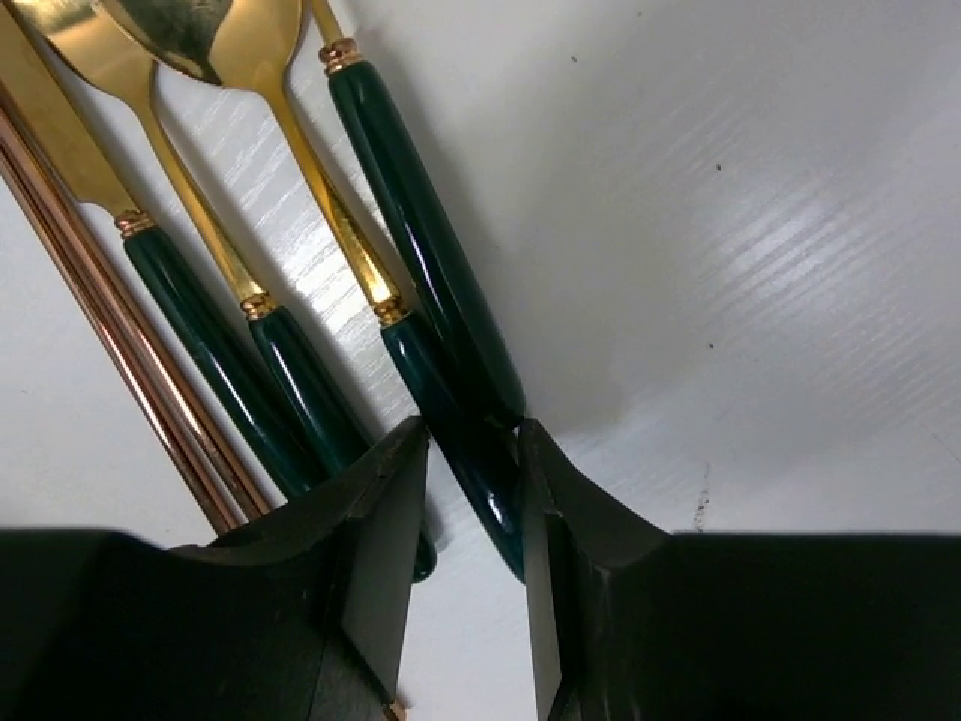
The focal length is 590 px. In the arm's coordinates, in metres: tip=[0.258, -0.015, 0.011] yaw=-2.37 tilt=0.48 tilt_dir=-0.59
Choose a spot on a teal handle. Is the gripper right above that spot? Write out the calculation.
Teal handle: pixel (424, 377)
Spot straight below the gripper: (470, 431)
Offset right in the image: about -0.009 m
Offset up in the image: about 0.018 m
Image right, in the arm's axes = (cos(yaw), sin(yaw)) = (cos(-2.37), sin(-2.37)) = (-0.717, -0.697)
Image up, in the arm's axes = (-sin(yaw), cos(yaw)) = (0.697, -0.717)
Move = offset right * image right + offset up * image up = -0.009 * (-0.717, -0.697) + 0.018 * (0.697, -0.717) = (0.019, -0.007) m
Target = tip + move = (0.258, -0.015) + (0.019, -0.007) = (0.277, -0.022) m
Length of the move = sqrt(0.019^2 + (-0.007)^2) = 0.02025 m
Lined up (within 0.02 m)? 0.02025 >= 0.02, so no
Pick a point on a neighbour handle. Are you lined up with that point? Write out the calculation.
Neighbour handle: pixel (422, 226)
Spot straight below the gripper: (470, 431)
Offset right in the image: about -0.008 m
Offset up in the image: about 0.052 m
Image right, in the arm's axes = (cos(yaw), sin(yaw)) = (cos(-2.37), sin(-2.37)) = (-0.717, -0.697)
Image up, in the arm's axes = (-sin(yaw), cos(yaw)) = (0.697, -0.717)
Move = offset right * image right + offset up * image up = -0.008 * (-0.717, -0.697) + 0.052 * (0.697, -0.717) = (0.042, -0.032) m
Target = tip + move = (0.258, -0.015) + (0.042, -0.032) = (0.300, -0.047) m
Length of the move = sqrt(0.042^2 + (-0.032)^2) = 0.053 m
Lined up (within 0.02 m)? 0.053 >= 0.02, so no
